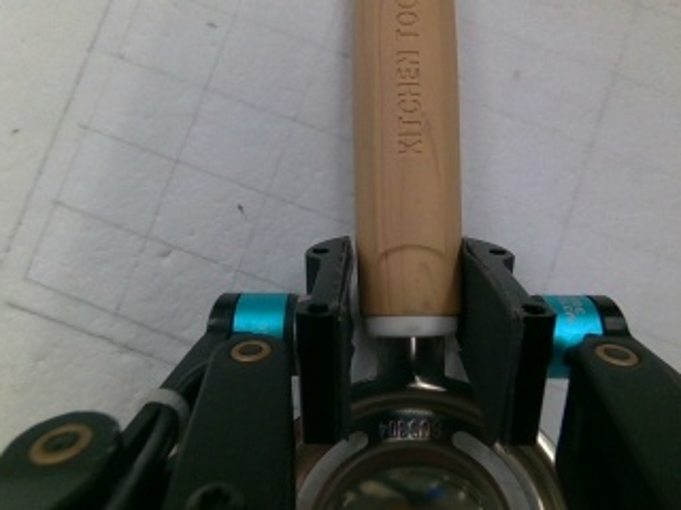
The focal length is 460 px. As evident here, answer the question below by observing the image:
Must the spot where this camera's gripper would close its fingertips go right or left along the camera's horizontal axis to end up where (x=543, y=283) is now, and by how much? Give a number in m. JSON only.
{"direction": "right", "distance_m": 0.035}

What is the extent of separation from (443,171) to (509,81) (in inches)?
1.87

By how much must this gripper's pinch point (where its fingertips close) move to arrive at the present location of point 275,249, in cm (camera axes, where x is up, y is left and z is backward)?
(0.9, 3.0, 0.0)

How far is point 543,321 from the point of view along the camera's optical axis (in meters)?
0.066

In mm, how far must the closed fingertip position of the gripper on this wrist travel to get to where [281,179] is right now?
39

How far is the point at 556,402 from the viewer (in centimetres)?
9.6

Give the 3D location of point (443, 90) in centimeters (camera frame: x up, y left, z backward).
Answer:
(3.1, -2.0, -8.6)

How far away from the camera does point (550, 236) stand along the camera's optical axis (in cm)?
11.1

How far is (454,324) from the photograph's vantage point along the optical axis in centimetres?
8.7

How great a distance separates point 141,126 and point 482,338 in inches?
3.75

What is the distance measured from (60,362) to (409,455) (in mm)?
85

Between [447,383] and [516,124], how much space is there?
67mm

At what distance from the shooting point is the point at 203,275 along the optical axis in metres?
0.113

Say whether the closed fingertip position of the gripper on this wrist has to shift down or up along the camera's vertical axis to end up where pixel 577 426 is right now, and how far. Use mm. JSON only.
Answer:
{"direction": "down", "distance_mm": 18}

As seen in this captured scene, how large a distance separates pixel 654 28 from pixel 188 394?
13.8cm

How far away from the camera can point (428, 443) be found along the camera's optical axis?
87 mm

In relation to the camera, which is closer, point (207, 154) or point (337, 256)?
point (337, 256)

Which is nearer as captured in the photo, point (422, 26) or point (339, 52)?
point (422, 26)

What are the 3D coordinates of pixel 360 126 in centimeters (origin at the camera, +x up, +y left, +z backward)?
(2.5, -0.4, -8.9)

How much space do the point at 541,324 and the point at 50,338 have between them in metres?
0.110

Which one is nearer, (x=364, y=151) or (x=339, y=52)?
(x=364, y=151)

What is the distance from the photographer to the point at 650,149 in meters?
0.112

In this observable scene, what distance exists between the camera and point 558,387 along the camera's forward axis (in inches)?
3.80

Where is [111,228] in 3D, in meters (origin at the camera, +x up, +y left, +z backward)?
(0.007, 0.056, -0.115)

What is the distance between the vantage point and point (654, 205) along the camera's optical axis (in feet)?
0.365
